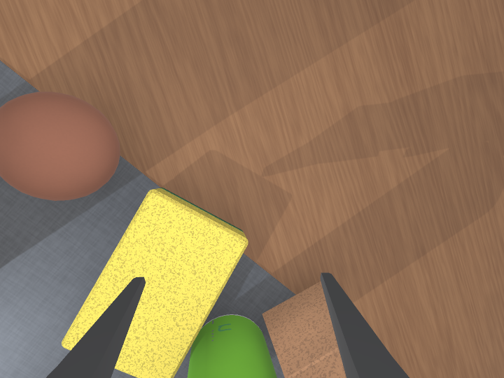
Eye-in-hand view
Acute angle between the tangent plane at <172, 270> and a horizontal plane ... 0°
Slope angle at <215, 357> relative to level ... 90°
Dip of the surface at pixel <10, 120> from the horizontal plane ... 23°
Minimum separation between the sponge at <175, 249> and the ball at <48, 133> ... 0.022 meters
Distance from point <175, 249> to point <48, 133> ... 0.083 meters
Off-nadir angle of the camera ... 9°
